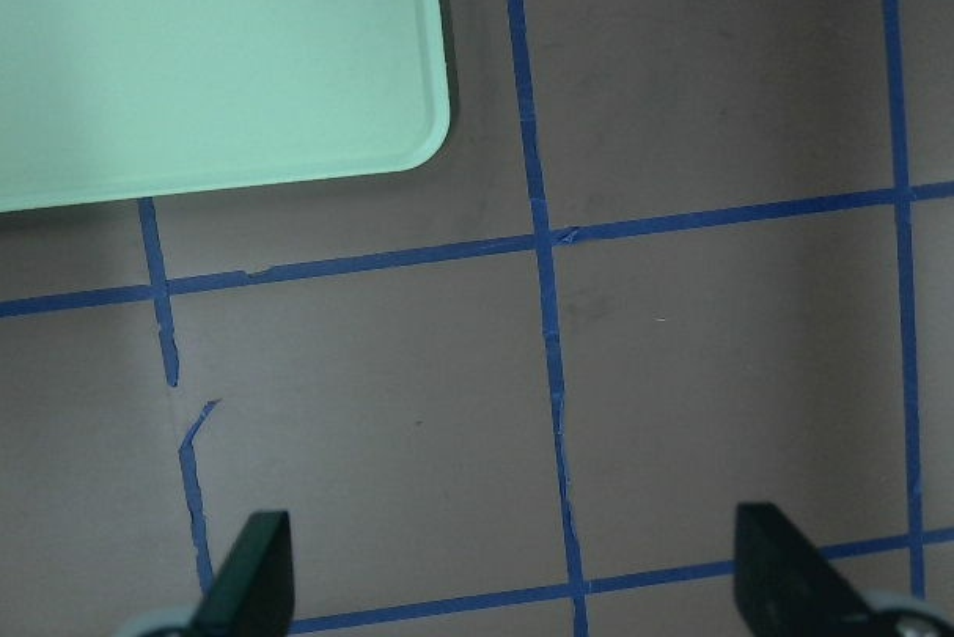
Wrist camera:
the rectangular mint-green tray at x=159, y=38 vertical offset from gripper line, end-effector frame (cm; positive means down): -16.2
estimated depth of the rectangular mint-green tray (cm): 43.7
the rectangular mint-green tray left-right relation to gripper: left
